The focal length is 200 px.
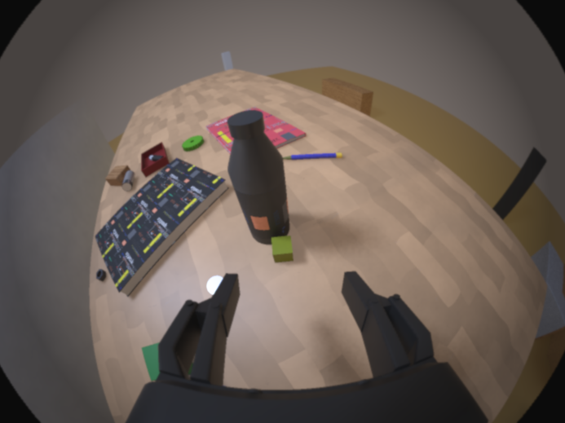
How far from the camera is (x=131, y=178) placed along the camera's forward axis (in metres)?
0.363

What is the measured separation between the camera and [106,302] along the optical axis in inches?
7.87

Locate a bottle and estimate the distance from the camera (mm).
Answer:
(258, 177), 165 mm

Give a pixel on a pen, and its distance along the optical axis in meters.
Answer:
[313, 156], 0.349 meters

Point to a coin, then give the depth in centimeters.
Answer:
(214, 284), 22.1 centimeters

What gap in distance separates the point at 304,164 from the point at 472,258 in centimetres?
33.3

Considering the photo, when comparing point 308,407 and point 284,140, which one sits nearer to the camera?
point 308,407

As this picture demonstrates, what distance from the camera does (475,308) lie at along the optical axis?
6.02 inches

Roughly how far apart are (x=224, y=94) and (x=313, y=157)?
601 mm

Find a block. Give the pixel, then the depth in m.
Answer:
(282, 248), 0.222 m

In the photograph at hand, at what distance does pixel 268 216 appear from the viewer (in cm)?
20.6

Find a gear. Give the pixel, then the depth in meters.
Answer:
[192,143], 0.422 meters

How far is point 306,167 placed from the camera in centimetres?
34.3

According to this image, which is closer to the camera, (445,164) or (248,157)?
(248,157)

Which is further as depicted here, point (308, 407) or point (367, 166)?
point (367, 166)

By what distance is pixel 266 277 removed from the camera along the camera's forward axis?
0.225 meters

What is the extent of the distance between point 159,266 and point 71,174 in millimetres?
885

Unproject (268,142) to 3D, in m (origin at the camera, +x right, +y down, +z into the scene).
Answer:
(-0.012, -0.060, 0.163)

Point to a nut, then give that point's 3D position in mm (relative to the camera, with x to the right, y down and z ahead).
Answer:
(101, 275), at (-302, 107, 220)

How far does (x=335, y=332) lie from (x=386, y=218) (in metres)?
0.173

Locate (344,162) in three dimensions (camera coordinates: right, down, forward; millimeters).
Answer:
(114, -90, 344)

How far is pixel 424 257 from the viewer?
21.5cm

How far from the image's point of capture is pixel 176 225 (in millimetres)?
260
